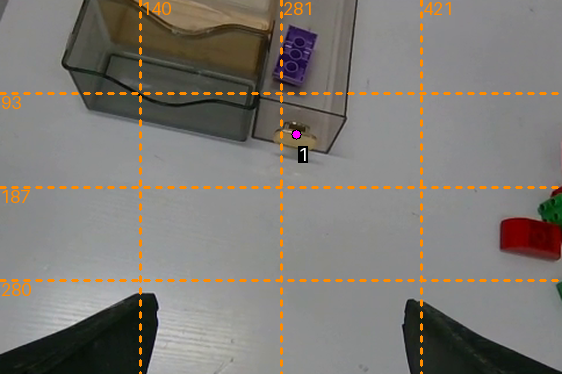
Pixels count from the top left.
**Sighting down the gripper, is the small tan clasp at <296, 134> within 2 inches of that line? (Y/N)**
N

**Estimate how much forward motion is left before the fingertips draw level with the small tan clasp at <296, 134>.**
10.4 inches

